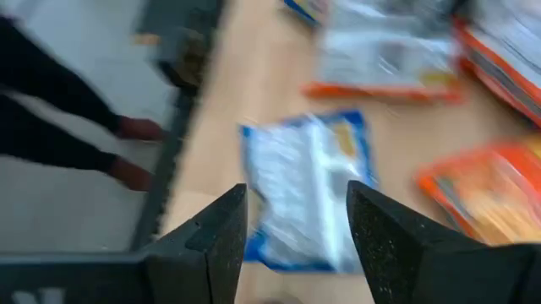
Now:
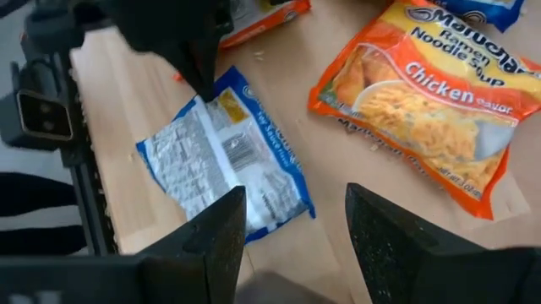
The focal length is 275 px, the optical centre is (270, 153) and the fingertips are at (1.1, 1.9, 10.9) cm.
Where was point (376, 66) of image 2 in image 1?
[503, 179]
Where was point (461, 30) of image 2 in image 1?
out of view
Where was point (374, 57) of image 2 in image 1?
[505, 171]
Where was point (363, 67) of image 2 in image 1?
[490, 174]
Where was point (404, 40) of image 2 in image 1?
out of view
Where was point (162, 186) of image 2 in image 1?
[251, 174]
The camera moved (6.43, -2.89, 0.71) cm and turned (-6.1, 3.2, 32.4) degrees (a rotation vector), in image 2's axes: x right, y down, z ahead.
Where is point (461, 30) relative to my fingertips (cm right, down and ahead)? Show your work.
Same point in image 1: out of view, so can't triangulate
Estimated depth ~ 18.5 cm
Right of the camera ~ 13.0 cm
Down from the camera ~ -8.4 cm
From the fingertips = (right, down, depth) - fingertips = (13.0, -8.4, 18.5) - (1.1, 1.9, 10.9) = (11.9, -10.3, 7.6) cm
If I closed now, would that point be between the fingertips? no
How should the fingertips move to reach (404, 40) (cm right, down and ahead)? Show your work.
Same point in image 1: out of view, so can't triangulate
Estimated depth ~ 18.6 cm
Right of the camera = (x - centre x) * depth / focal length = (404 - 270) * 18.6 / 275 = 9.1 cm
Down from the camera = (y - centre y) * depth / focal length = (40 - 153) * 18.6 / 275 = -7.6 cm
From the fingertips = (right, down, depth) - fingertips = (9.1, -7.6, 18.6) - (1.1, 1.9, 10.9) = (8.0, -9.5, 7.7) cm
If I closed now, would that point be between the fingertips? no
